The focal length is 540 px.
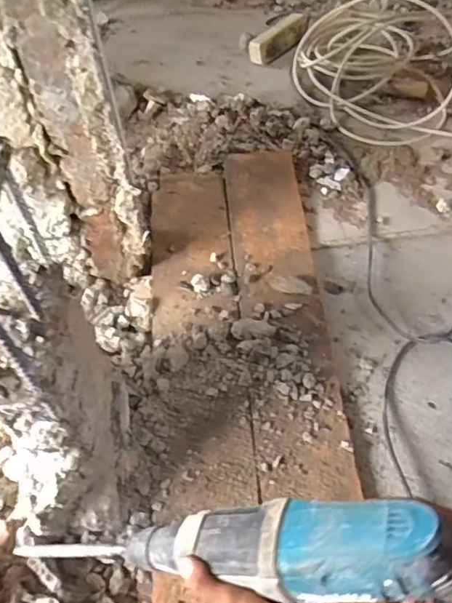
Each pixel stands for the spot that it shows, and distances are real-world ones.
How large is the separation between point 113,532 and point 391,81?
114.9 cm

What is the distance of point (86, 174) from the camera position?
0.817 metres

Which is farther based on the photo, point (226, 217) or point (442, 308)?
point (226, 217)

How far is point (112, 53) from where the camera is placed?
1.488 metres

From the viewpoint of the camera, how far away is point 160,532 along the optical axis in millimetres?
550

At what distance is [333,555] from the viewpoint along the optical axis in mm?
420

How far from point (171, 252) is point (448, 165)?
63.5 centimetres

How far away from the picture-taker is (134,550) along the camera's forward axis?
0.566 m

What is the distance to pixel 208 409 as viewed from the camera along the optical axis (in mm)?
855

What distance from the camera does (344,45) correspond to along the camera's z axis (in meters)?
1.396

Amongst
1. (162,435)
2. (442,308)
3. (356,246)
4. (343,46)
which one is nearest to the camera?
(162,435)

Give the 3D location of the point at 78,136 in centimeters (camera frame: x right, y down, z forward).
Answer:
(-20.3, -22.7, 76.0)

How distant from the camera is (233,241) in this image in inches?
41.46

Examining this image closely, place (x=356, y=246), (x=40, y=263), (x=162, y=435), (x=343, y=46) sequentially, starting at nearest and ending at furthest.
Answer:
(x=40, y=263) < (x=162, y=435) < (x=356, y=246) < (x=343, y=46)

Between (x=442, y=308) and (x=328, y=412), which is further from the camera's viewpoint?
(x=442, y=308)

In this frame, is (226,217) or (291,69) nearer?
(226,217)

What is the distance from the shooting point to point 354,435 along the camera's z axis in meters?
0.840

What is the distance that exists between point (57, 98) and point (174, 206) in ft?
1.360

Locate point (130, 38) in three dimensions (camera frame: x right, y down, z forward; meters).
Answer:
(-0.265, -0.736, 1.537)

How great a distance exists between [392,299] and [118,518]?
0.595 m

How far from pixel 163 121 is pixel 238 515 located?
1.017m

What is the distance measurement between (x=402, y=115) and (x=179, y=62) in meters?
0.608

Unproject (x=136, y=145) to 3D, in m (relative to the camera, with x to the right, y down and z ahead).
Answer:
(-0.200, -0.350, 1.234)
